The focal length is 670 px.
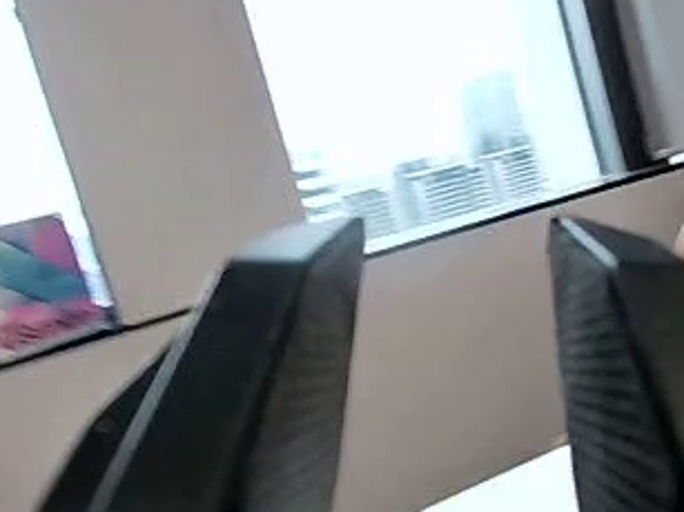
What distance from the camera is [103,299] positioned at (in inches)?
64.80

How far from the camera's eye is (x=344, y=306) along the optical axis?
0.296 ft

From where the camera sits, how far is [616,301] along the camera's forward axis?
68 millimetres

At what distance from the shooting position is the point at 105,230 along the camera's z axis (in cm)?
161.7

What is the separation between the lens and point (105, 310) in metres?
1.652

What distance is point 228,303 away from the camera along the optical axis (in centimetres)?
7.1
